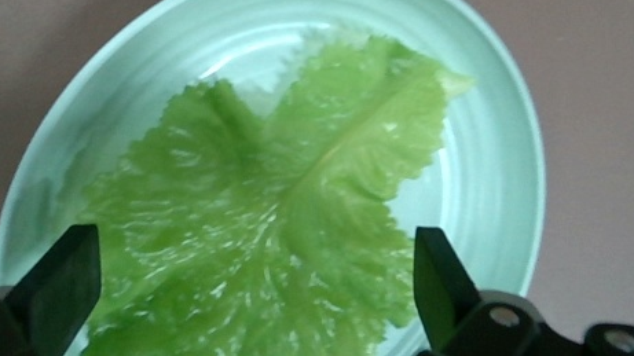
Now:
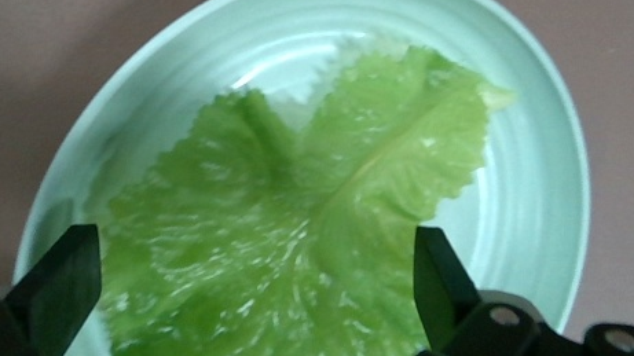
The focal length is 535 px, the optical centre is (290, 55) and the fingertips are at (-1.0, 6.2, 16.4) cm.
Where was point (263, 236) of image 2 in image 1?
[234, 220]
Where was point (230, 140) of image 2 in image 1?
[199, 128]
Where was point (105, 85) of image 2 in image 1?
[76, 76]
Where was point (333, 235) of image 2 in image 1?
[301, 218]
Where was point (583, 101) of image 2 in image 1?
[537, 87]
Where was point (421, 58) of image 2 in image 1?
[382, 47]
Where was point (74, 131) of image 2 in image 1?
[47, 121]
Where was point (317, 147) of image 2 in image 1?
[283, 134]
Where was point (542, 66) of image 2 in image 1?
[498, 54]
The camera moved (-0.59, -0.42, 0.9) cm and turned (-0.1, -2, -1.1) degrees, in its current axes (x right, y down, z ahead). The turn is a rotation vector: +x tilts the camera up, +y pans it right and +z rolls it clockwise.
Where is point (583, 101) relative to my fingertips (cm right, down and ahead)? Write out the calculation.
In image 1: (537, 87)
Lens distortion: small
Corrected for the turn = (537, 87) rotated by (0.1, 2, 1.1) degrees = (559, 92)
Disparity in x = 559 - 583 = -24 px
Pixels from centre = 559 - 290 = 269 px
Depth = (focal length × move right - pixels from centre × move ahead) / disparity = (535 × (-0.59) - 269 × 0.9) / (-24) = (-315.65 - 242.1) / (-24) = -557.75 / (-24) = 23.2 cm
Right of the camera = (x - centre x) × depth / focal length = (583 - 290) × 23.2 / 535 = 12.7 cm
Down from the camera = (y - centre y) × depth / focal length = (101 - 55) × 23.2 / 535 = 2.0 cm
From the fingertips = (right, down, depth) - fingertips = (12.7, 2.0, 23.2) - (-1.0, 6.2, 16.4) = (13.7, -4.2, 6.8) cm
Between the fingers? no
